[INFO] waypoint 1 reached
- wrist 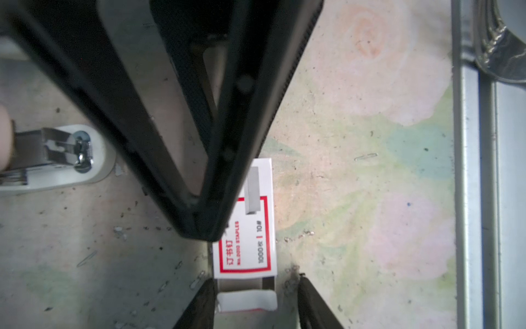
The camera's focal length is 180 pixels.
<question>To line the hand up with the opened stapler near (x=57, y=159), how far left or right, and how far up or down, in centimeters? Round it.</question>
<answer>left 8, up 6</answer>
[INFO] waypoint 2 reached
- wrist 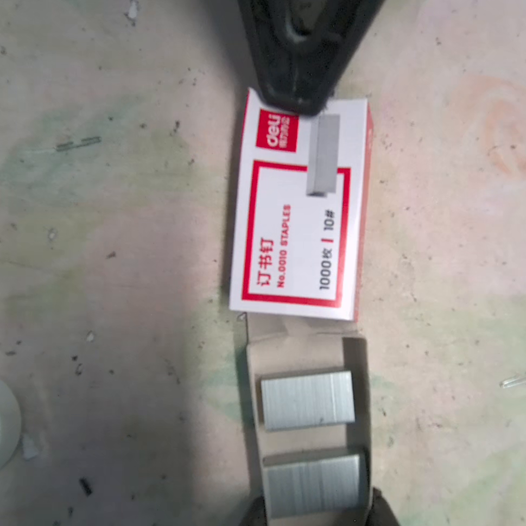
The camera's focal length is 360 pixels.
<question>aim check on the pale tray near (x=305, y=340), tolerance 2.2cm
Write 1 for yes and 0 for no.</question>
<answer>0</answer>
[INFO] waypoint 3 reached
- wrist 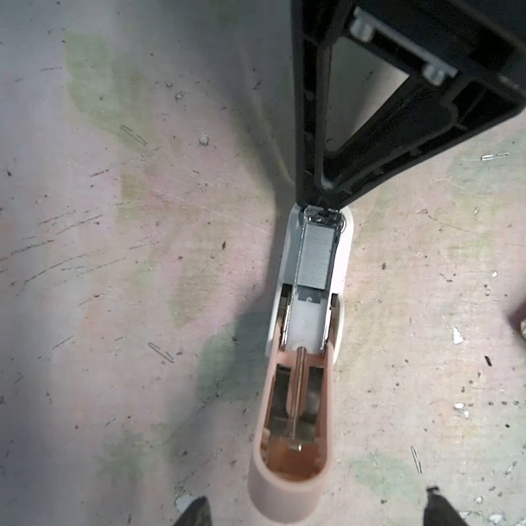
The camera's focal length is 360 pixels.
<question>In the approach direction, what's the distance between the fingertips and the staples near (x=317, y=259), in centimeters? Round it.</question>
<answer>7</answer>
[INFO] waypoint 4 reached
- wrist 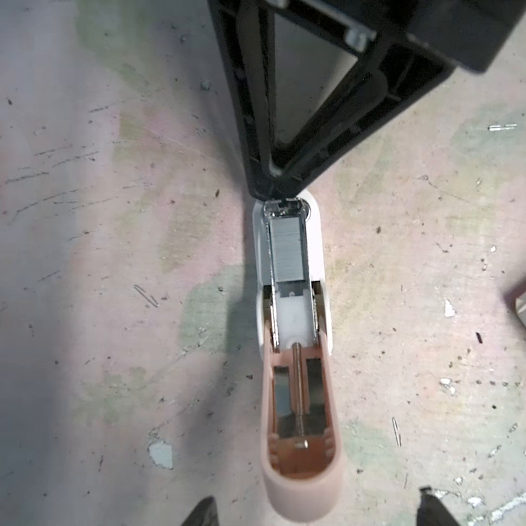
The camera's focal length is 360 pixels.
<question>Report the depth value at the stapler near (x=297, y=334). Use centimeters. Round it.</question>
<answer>13</answer>
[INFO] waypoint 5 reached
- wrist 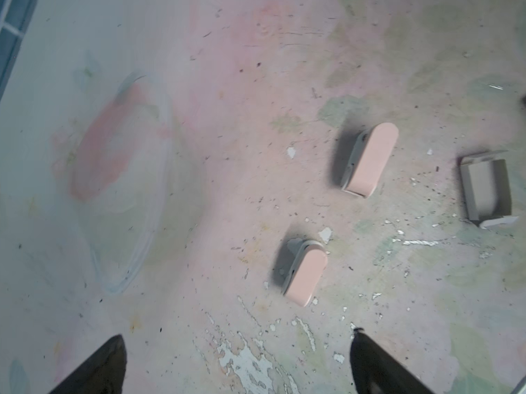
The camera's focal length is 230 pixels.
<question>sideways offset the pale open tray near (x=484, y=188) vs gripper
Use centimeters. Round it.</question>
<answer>right 25</answer>
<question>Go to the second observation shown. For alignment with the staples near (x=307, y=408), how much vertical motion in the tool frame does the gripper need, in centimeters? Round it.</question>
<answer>up 3</answer>
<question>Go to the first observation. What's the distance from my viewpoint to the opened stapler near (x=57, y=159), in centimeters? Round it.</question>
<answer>8</answer>
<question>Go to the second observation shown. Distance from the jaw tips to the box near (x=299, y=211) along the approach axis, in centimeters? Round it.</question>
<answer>3</answer>
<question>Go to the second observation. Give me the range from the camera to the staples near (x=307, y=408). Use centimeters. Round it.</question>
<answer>8</answer>
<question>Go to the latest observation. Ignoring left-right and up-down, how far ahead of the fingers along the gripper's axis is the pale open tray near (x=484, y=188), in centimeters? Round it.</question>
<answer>15</answer>
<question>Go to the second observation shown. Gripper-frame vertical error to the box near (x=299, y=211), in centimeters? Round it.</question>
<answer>up 7</answer>
